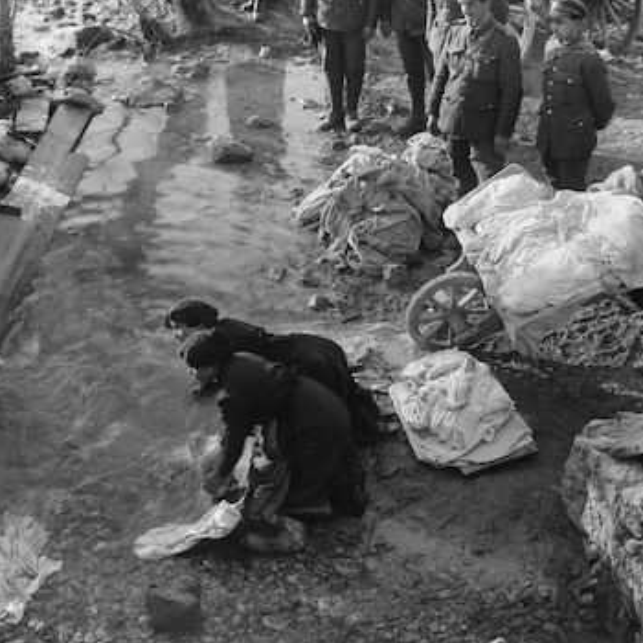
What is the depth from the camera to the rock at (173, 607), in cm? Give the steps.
Edges: (173, 572), (173, 635)
Real size across the view ≈ 26.0 cm
Size in pixels = 635 - 572 = 63 px
Focal length ≈ 1200 px
Depth = focal length · real size / size in pixels = 1200 · 26.0 / 63 = 495.2 cm
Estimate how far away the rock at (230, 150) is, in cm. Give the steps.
Edges: (206, 150), (253, 150)
Real size across the view ≈ 33.7 cm
Size in pixels = 253 - 206 = 47 px
Depth = focal length · real size / size in pixels = 1200 · 33.7 / 47 = 860.4 cm
